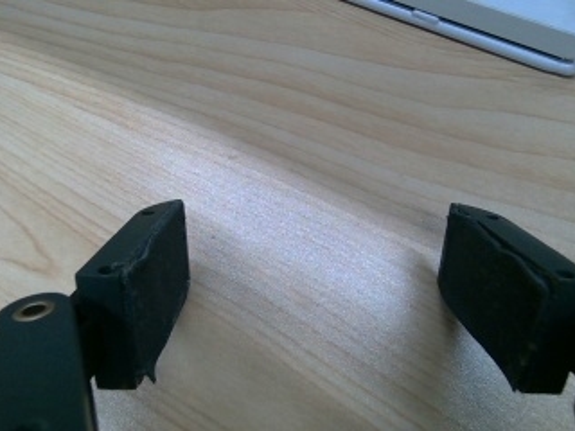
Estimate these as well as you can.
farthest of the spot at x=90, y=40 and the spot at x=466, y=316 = the spot at x=90, y=40
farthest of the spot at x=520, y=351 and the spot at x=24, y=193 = the spot at x=24, y=193
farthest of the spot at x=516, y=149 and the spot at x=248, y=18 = the spot at x=248, y=18
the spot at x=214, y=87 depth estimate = 13.8 cm
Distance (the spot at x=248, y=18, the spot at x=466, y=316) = 13.6 cm
